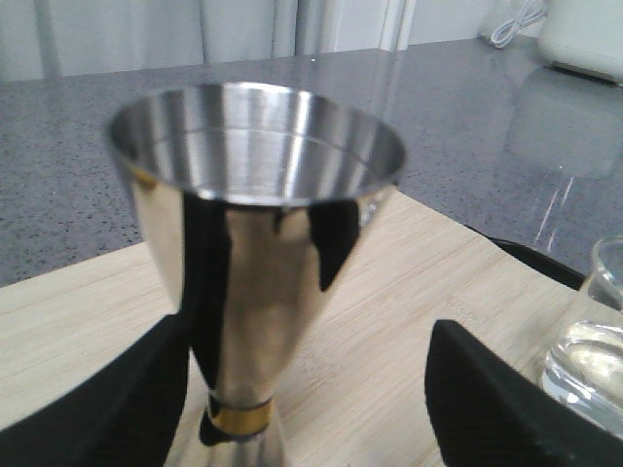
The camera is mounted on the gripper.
**Question:** which one is more distant the spot at (x=150, y=30) or the spot at (x=147, y=365)
**Answer:** The spot at (x=150, y=30).

**Question:** What's the camera depth reading for the spot at (x=14, y=370)?
**Answer:** 16.8 cm.

**Question:** Depth estimate for the spot at (x=73, y=330), please.
**Answer:** 18.7 cm.

